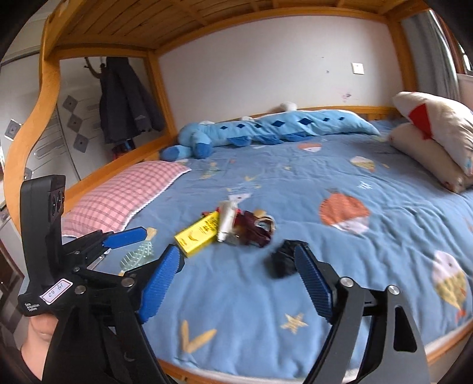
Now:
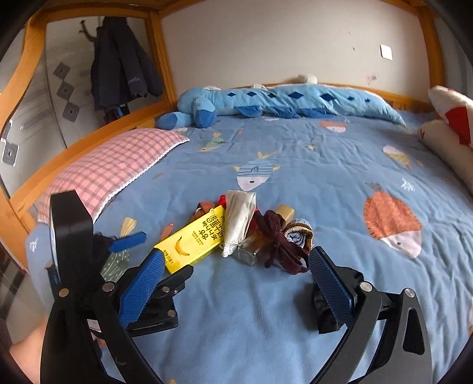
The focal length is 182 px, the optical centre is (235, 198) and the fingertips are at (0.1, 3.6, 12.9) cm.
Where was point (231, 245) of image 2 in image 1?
[223, 233]
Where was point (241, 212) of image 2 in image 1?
[228, 213]
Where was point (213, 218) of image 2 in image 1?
[212, 218]
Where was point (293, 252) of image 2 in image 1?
[260, 232]
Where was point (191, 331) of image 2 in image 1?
[199, 287]
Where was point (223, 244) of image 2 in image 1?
[218, 233]
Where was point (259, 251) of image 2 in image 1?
[240, 235]
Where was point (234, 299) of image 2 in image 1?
[226, 265]
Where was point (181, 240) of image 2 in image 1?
[192, 232]
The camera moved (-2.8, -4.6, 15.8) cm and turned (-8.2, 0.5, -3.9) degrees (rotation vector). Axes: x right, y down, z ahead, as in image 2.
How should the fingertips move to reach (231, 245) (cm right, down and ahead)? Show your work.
Same point in image 1: (223, 233)
Lens distortion: small
With the camera's turn undone = (223, 233) rotated by (8.2, -0.5, 3.9) degrees = (220, 206)
Parallax in y = 206 - 245 = -39 px
Pixels from centre = 206 - 198 = 8 px
Depth = (focal length × move down - pixels from centre × move ahead) / parallax = (182 × (-4.6) - 8 × 15.8) / (-39) = (-837.2 - 126.4) / (-39) = -963.6 / (-39) = 24.7 cm
Right of the camera ≈ -0.6 cm
Down from the camera ≈ 6.6 cm
From the fingertips = (right, down, depth) - fingertips = (-0.6, 6.6, 24.7) - (0.1, 3.6, 12.9) = (-0.7, 3.0, 11.8) cm
Would the fingertips close on that exact spot? no
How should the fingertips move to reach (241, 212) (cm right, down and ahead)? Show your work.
Same point in image 1: (228, 213)
Lens distortion: small
With the camera's turn undone = (228, 213) rotated by (8.2, -0.5, 3.9) degrees = (226, 186)
Parallax in y = 186 - 212 = -26 px
Pixels from centre = 186 - 198 = -12 px
Depth = (focal length × move down - pixels from centre × move ahead) / parallax = (182 × (-4.6) - (-12) × 15.8) / (-26) = (-837.2 - (-189.6)) / (-26) = -647.6 / (-26) = 24.9 cm
Right of the camera = (x - centre x) × depth / focal length = (241 - 235) × 24.9 / 182 = 0.8 cm
Down from the camera = (y - centre y) × depth / focal length = (212 - 198) × 24.9 / 182 = 1.9 cm
From the fingertips = (right, down, depth) - fingertips = (0.8, 1.9, 24.9) - (0.1, 3.6, 12.9) = (0.7, -1.7, 12.0) cm
Would the fingertips close on that exact spot? no
